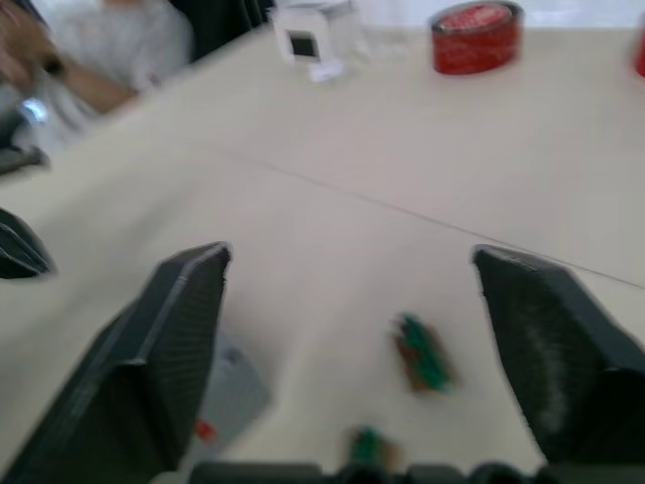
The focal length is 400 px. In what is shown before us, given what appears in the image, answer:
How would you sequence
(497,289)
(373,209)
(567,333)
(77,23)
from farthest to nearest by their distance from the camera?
(77,23) → (373,209) → (497,289) → (567,333)

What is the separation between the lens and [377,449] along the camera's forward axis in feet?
0.655

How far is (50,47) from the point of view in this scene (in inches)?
33.09

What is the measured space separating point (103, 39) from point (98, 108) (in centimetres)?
16.3

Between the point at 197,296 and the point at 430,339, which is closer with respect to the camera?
the point at 197,296

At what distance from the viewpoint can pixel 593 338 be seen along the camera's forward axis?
2.39 inches

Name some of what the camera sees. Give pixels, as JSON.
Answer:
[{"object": "box", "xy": [229, 392]}]

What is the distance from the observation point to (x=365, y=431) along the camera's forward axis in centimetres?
20.8

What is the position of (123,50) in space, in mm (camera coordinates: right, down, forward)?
(-479, -446, 921)

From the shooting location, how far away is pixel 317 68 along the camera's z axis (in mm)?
596

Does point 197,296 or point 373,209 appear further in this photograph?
point 373,209

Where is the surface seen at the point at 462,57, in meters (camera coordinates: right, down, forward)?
(0.168, -0.223, 0.482)

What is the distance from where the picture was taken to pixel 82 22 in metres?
0.879

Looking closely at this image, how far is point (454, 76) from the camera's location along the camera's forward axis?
19.58 inches

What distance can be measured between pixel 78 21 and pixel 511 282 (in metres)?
1.114

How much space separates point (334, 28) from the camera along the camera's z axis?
583 mm

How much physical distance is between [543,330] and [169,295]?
0.219 ft

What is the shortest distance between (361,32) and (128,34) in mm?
645
